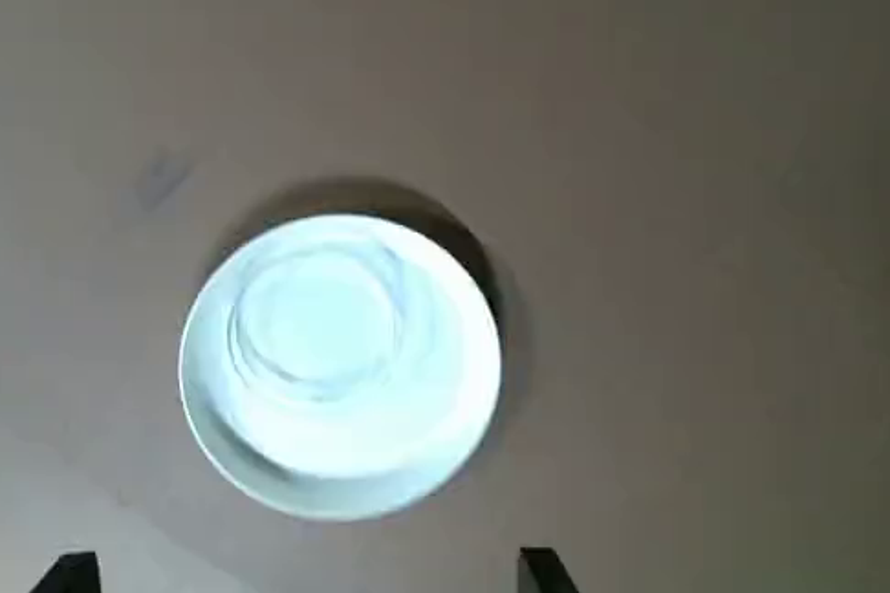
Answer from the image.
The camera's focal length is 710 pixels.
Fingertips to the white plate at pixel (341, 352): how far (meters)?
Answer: Measured at the fingertips, my distance to the white plate at pixel (341, 352) is 0.275 m.
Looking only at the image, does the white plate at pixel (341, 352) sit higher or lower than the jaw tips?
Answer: The white plate at pixel (341, 352) is higher in the image.
